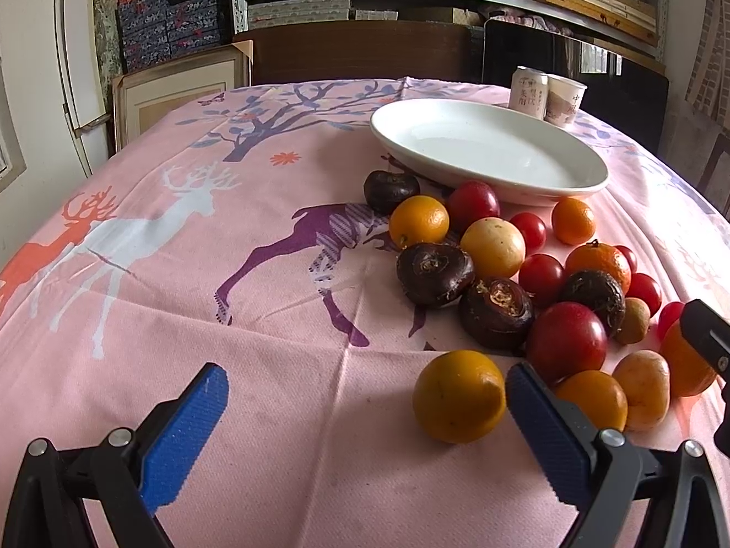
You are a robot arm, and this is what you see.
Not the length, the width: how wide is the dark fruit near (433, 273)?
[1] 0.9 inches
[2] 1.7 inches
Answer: [2] 1.7 inches
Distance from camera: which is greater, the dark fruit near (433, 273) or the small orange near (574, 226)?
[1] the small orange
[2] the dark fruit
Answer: [1] the small orange
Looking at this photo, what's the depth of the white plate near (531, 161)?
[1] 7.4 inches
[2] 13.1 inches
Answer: [2] 13.1 inches
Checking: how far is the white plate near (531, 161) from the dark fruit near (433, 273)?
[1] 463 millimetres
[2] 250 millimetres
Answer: [2] 250 millimetres
